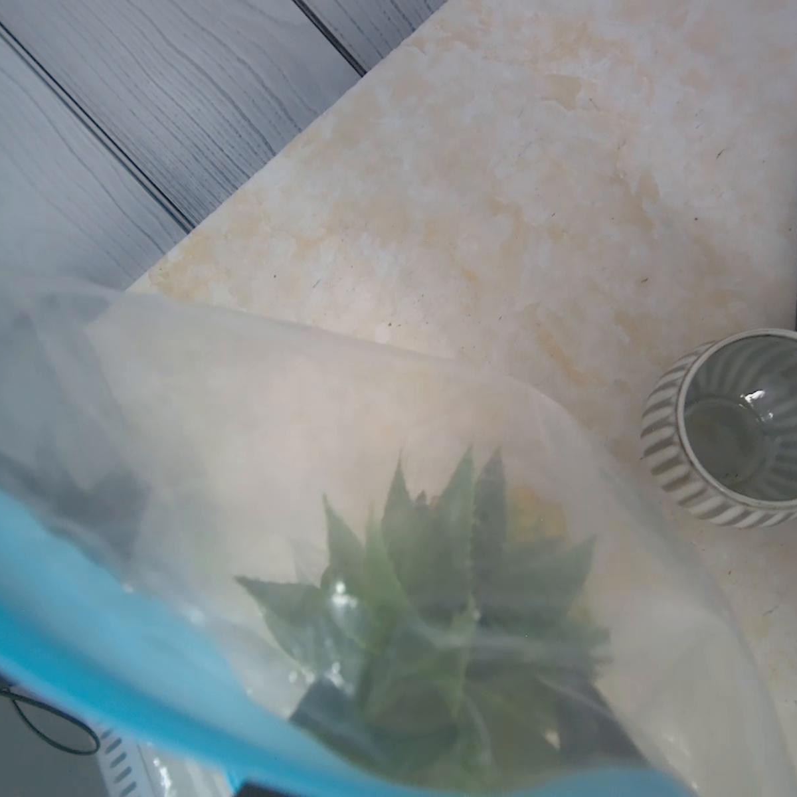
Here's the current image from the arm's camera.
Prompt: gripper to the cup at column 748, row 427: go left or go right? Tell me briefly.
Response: The answer is right.

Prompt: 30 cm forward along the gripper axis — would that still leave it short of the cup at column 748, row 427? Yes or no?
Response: No

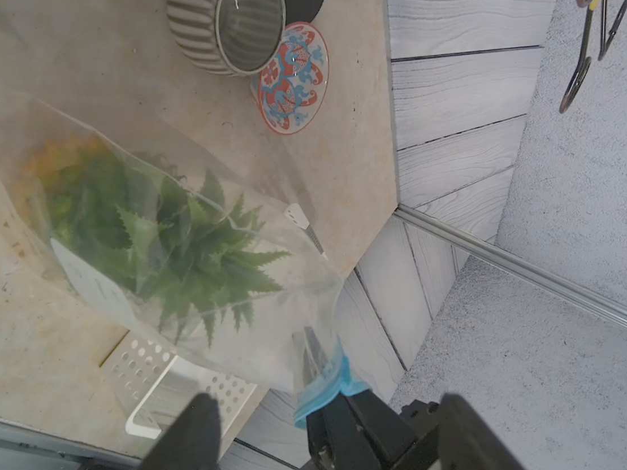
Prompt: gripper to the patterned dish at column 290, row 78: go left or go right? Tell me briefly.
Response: The answer is left.

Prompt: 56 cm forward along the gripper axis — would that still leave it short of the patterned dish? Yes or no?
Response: No

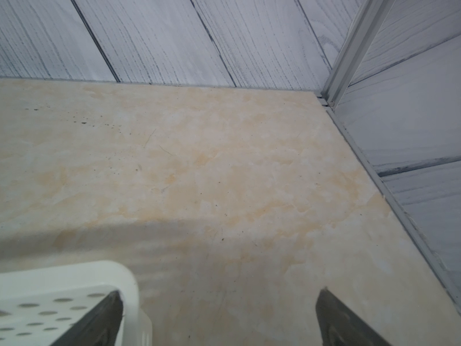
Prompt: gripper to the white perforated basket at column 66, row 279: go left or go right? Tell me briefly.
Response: The answer is left.

